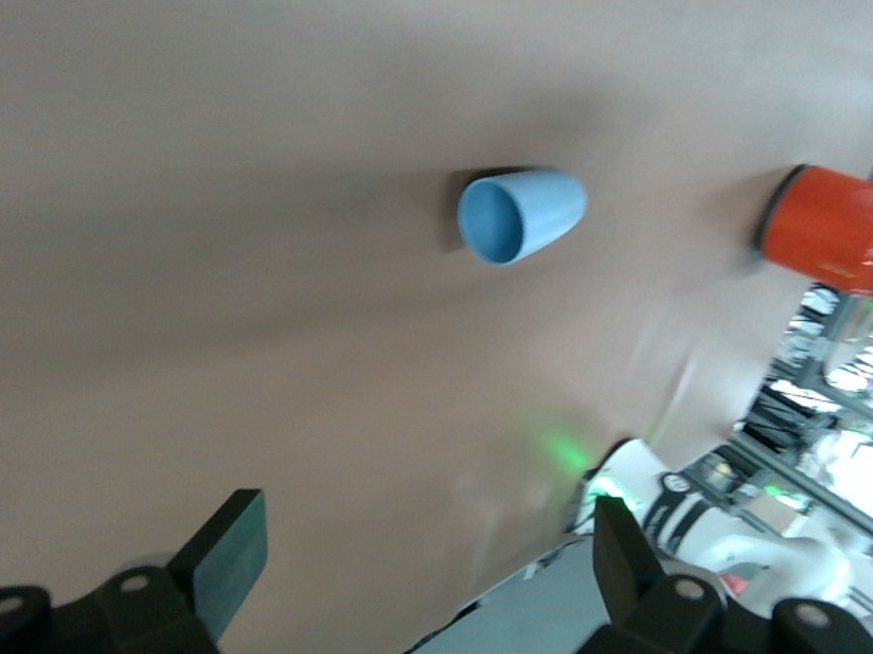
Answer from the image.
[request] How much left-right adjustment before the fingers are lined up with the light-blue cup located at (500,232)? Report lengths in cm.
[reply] Something like 4.2 cm right.
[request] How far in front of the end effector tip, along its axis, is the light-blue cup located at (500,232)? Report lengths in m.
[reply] 0.357 m or so.
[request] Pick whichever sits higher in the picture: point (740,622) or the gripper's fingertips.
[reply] The gripper's fingertips are higher in the picture.
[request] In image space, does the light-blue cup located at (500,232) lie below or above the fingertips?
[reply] In the 2D image, the light-blue cup located at (500,232) is above the fingertips.
